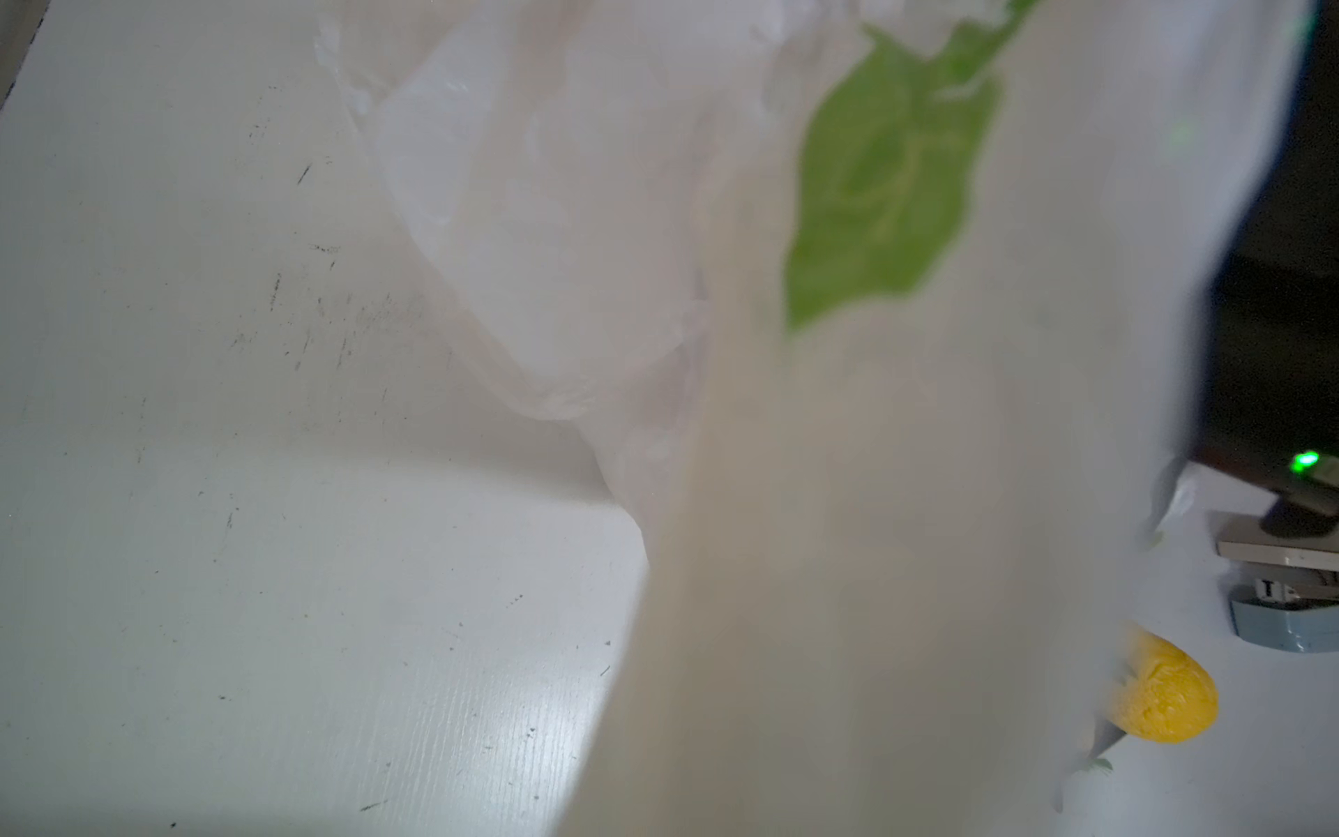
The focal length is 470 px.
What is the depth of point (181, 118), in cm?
26.2
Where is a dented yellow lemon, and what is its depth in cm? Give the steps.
Position in the image: (1164, 702)
Endpoints: (1154, 741), (1180, 649)
Span in pixels = sqrt((1180 - 1154)**2 + (741 - 649)**2) = 96 px
Actual span ~ 5.0 cm
Distance from the camera = focal length * actual span / span in pixels = 470 * 5.0 / 96 = 24.5 cm
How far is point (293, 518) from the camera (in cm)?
23.9
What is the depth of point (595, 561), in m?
0.263
